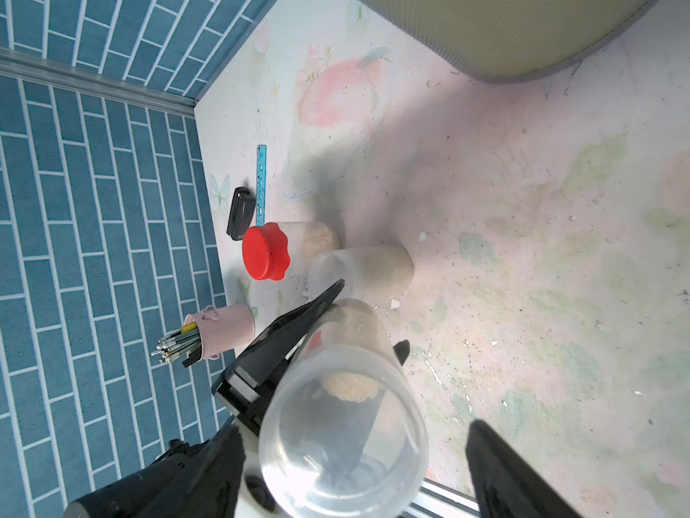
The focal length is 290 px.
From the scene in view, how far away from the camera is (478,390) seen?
330mm

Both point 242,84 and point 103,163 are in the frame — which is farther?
point 103,163

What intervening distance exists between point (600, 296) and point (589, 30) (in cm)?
19.3

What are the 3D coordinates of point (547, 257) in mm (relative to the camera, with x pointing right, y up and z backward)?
(192, 1, -275)

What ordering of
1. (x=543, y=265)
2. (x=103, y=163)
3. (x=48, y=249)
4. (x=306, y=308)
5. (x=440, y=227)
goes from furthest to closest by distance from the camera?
(x=103, y=163), (x=48, y=249), (x=440, y=227), (x=543, y=265), (x=306, y=308)

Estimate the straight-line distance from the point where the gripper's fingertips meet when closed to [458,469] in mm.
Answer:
352

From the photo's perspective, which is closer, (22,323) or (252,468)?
(252,468)

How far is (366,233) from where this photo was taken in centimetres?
41.7

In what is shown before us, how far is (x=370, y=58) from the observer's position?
387mm

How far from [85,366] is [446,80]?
2.580ft

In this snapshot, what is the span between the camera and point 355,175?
421mm

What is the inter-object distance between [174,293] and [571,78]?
79.8cm

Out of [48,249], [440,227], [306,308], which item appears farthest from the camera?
[48,249]

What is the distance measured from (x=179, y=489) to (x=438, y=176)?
34.0 cm

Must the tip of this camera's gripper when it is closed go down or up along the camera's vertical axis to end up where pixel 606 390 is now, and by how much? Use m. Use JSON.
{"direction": "down", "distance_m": 0.055}

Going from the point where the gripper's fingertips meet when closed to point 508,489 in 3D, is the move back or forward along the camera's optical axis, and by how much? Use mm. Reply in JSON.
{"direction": "back", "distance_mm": 26}

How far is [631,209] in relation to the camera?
0.23 meters

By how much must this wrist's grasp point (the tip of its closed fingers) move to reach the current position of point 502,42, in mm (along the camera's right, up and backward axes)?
(113, 200, -122)

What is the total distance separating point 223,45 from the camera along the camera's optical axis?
24.22 inches

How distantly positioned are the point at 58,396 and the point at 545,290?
0.82 m

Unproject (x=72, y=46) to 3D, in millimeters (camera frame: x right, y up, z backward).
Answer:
(-502, 364, -553)

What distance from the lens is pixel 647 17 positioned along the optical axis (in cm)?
22.1

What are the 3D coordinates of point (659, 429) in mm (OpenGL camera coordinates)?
(260, -131, -233)

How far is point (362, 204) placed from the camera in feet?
1.37

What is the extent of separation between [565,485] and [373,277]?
27.0 cm

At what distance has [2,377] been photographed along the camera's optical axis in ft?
1.67
